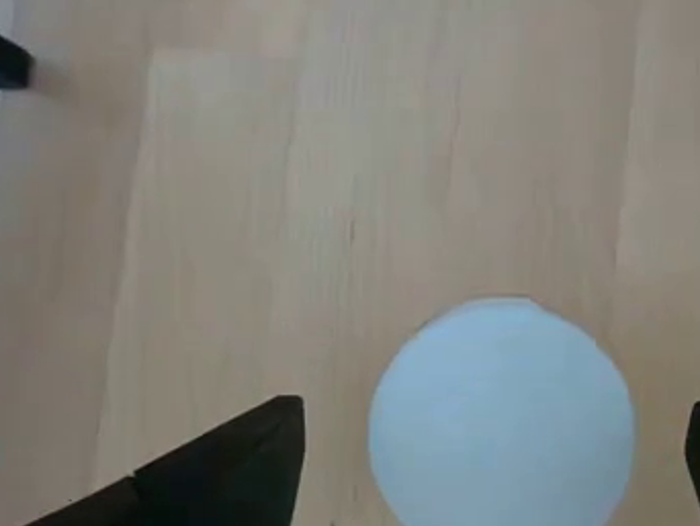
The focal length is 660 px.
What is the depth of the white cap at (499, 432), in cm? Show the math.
Real size ≈ 4.5 cm
Opposite edges: (367, 432), (633, 432)
Size in the image = 633 − 367 = 266 px
Depth = focal length × real size ÷ size in the image = 660 × 4.5 ÷ 266 = 11.2 cm
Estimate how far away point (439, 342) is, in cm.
11.4
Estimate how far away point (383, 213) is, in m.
0.185
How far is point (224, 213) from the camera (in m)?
0.192
